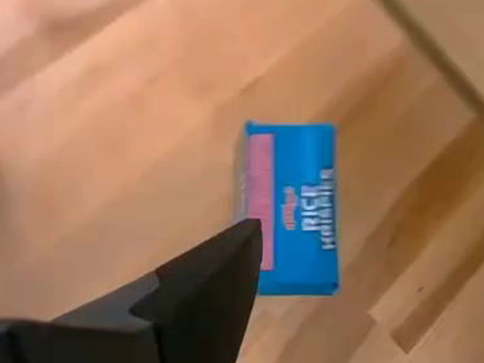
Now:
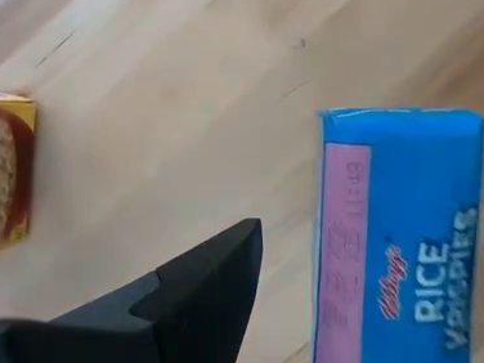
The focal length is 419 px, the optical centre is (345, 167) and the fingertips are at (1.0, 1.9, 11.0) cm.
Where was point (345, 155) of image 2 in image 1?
[259, 140]
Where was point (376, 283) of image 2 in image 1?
[280, 209]
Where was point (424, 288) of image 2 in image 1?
[306, 211]
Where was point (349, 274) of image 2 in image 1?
[265, 205]
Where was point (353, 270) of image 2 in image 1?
[267, 202]
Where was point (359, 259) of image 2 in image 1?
[270, 195]
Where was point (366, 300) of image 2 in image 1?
[276, 219]
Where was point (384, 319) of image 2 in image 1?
[286, 230]
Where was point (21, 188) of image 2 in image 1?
out of view
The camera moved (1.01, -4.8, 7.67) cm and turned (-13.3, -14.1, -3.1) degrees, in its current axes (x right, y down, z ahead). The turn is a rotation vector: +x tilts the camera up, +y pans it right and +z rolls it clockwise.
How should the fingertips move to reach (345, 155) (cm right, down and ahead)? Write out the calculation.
Same point in image 1: (259, 140)
Lens distortion: small
Corrected for the turn = (259, 140) rotated by (13.3, 14.1, 3.1) degrees = (367, 38)
Parallax in y = 38 − 155 = -117 px
Pixels from centre = 38 − 167 = -129 px
Depth = (focal length × move down − pixels from centre × move ahead) / parallax = (419 × (-4.8) − (-129) × 7.67) / (-117) = (-2011.2 − (-989.43)) / (-117) = -1021.77 / (-117) = 8.7 cm
Right of the camera = (x − centre x) × depth / focal length = (345 − 345) × 8.7 / 419 = 0.0 cm
Down from the camera = (y − centre y) × depth / focal length = (155 − 167) × 8.7 / 419 = -0.2 cm
Offset = (right, down, depth) − fingertips = (0.0, -0.2, 8.7) − (1.0, 1.9, 11.0) = (-1.0, -2.1, -2.3) cm
Would the fingertips close on that exact spot? no
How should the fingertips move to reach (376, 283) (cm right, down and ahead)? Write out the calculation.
Same point in image 1: (280, 209)
Lens distortion: small
Corrected for the turn = (280, 209) rotated by (13.3, 14.1, 3.1) degrees = (385, 110)
Parallax in y = 110 − 283 = -173 px
Pixels from centre = 110 − 167 = -57 px
Depth = (focal length × move down − pixels from centre × move ahead) / parallax = (419 × (-4.8) − (-57) × 7.67) / (-173) = (-2011.2 − (-437.19)) / (-173) = -1574.01 / (-173) = 9.1 cm
Right of the camera = (x − centre x) × depth / focal length = (376 − 345) × 9.1 / 419 = 0.7 cm
Down from the camera = (y − centre y) × depth / focal length = (283 − 167) × 9.1 / 419 = 2.5 cm
Offset = (right, down, depth) − fingertips = (0.7, 2.5, 9.1) − (1.0, 1.9, 11.0) = (-0.3, 0.6, -1.9) cm
Would the fingertips close on that exact spot? yes
